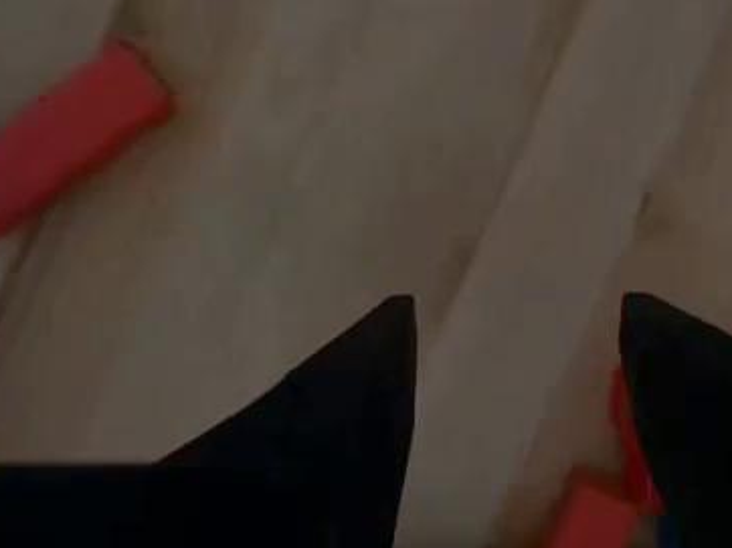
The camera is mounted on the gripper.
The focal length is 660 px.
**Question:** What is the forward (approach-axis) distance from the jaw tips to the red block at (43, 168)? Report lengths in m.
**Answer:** 0.092

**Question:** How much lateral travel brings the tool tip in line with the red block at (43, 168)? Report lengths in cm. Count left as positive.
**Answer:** 13.8

